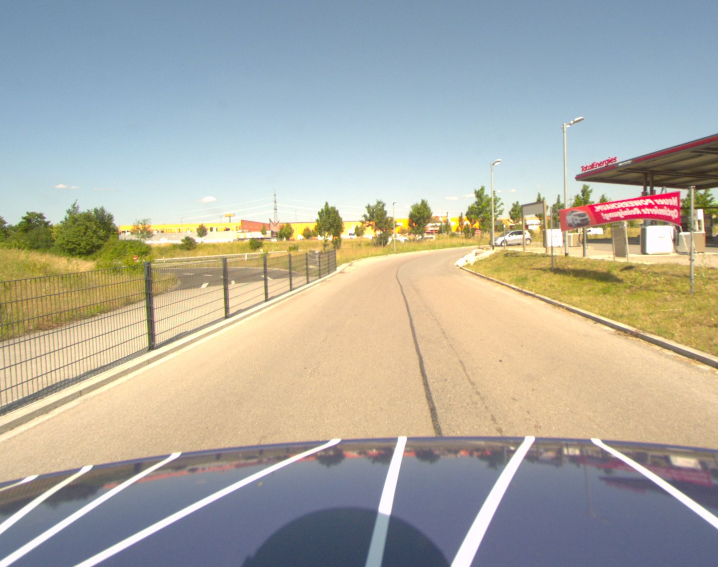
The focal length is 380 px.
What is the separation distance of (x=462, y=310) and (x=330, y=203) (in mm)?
30359

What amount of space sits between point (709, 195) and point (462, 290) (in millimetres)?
54623

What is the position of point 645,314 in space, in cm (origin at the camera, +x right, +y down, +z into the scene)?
(542, 61, 659)

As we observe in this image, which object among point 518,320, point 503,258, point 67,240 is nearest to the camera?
point 518,320

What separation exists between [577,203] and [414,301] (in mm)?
40529

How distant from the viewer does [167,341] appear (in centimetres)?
799

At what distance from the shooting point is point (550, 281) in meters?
11.3

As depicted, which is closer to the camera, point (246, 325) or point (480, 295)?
point (246, 325)

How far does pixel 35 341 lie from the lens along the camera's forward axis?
10.1 m

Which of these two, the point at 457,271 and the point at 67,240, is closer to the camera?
the point at 457,271

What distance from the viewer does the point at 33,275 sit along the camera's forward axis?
21.0 metres

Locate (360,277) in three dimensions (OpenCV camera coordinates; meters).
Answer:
(0.23, -0.37, 19.85)

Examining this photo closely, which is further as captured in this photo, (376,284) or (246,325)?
(376,284)

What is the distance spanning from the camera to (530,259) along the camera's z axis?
15327 millimetres

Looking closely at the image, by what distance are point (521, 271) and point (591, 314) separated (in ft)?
22.9

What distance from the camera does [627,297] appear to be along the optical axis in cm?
784

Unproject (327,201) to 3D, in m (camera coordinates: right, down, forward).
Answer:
(-2.91, -8.20, 37.42)

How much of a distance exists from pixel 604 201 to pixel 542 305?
49369mm

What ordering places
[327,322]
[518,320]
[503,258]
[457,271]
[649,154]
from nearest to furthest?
[518,320] → [327,322] → [503,258] → [457,271] → [649,154]

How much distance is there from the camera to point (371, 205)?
46.8m

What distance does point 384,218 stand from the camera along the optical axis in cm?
4245

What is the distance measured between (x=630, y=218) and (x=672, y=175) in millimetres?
27382

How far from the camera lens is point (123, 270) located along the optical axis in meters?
29.6
